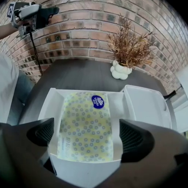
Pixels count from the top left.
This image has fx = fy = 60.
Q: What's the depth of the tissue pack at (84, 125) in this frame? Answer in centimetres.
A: 8.0 cm.
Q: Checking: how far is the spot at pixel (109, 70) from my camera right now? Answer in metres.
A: 0.336 m.
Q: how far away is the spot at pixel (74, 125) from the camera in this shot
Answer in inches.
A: 3.1 in.
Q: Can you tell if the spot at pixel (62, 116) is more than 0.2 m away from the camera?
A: No.
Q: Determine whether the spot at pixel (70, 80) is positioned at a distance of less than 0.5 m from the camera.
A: Yes.
